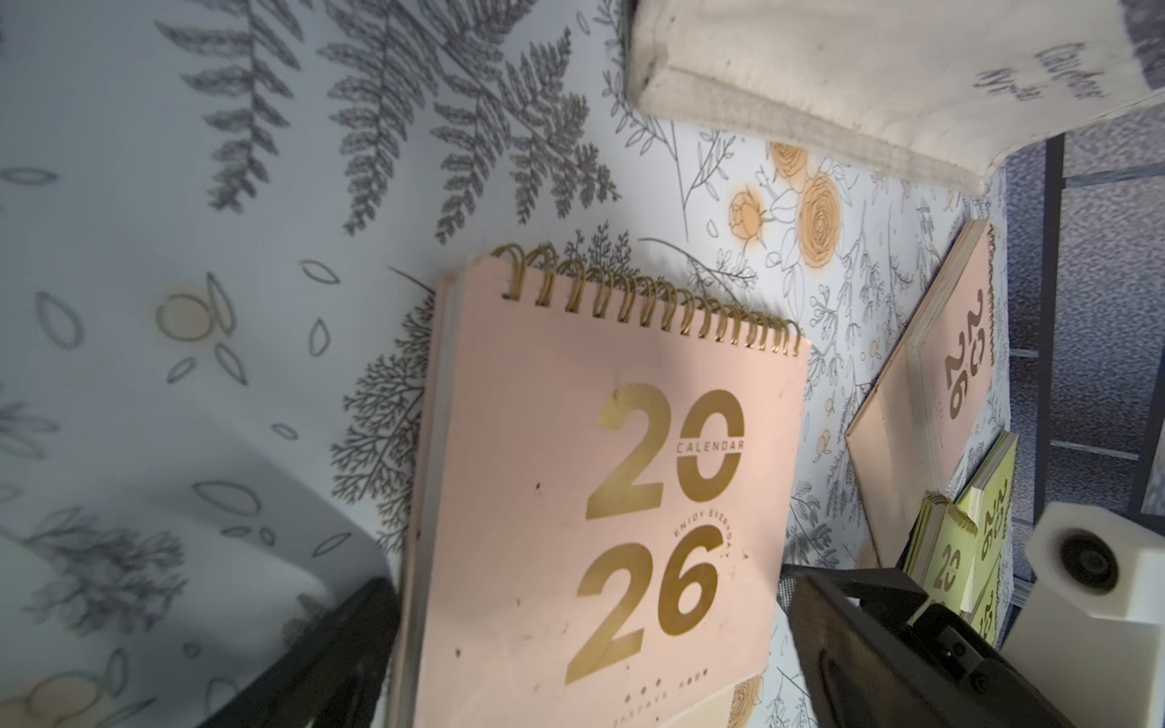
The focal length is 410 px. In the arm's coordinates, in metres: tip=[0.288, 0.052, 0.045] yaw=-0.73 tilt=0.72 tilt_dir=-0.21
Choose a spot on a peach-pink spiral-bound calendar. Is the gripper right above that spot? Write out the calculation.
Peach-pink spiral-bound calendar: pixel (612, 426)
Where the gripper would land: (553, 559)
Error right in the picture ~ 0.019 m
Error up in the picture ~ 0.030 m
Picture right, in the arm's axes = (cos(yaw), sin(yaw)) = (cos(-0.73), sin(-0.73)) = (0.745, -0.667)
Picture up, in the arm's axes = (-sin(yaw), cos(yaw)) = (0.667, 0.745)
Move = error right * picture right + error up * picture up = 0.019 * (0.745, -0.667) + 0.030 * (0.667, 0.745) = (0.034, 0.010) m
Goal = tip + move = (0.288, 0.052) + (0.034, 0.010) = (0.322, 0.062) m
Distance to move = sqrt(0.034**2 + 0.010**2) = 0.035 m
Lined up (within 0.02 m)? 0.035 >= 0.02, so no
